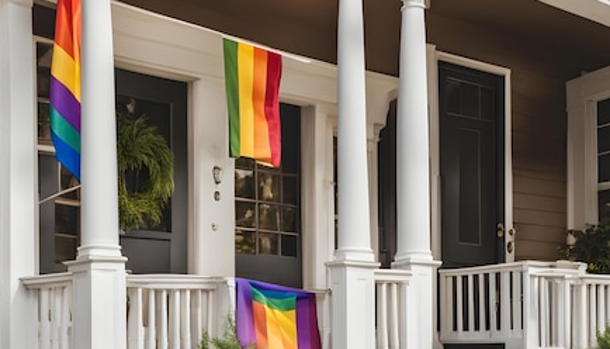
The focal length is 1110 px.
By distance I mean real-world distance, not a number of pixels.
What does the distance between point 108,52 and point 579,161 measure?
643cm

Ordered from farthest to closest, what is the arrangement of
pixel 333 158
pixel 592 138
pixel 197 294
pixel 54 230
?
pixel 592 138 > pixel 333 158 > pixel 54 230 > pixel 197 294

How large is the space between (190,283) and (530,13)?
16.0ft

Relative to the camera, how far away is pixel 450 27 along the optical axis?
9.68 metres

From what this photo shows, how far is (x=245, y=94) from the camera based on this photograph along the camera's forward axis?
6289mm

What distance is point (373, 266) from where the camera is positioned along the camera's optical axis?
6.15 m

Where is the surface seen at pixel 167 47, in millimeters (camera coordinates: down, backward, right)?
(-888, -7741, -956)

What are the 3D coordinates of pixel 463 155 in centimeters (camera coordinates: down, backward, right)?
(-17, -973, 138)

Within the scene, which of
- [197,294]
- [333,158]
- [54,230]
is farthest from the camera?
[333,158]

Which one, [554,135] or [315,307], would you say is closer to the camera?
[315,307]

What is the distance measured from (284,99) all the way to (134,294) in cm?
311

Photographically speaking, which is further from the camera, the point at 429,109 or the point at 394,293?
the point at 429,109

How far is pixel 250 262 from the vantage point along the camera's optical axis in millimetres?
8352

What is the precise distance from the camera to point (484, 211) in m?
9.89

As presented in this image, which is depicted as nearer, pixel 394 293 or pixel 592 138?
pixel 394 293

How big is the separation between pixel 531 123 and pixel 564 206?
2.96ft

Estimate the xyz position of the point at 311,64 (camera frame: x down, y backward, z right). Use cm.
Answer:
(-85, -862, 5)

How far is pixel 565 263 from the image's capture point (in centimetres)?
828

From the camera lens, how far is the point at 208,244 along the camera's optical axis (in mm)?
7854

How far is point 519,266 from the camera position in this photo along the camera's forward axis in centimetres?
775

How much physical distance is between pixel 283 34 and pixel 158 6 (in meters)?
1.19

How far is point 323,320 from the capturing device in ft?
20.6

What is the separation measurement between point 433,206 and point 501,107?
50.9 inches
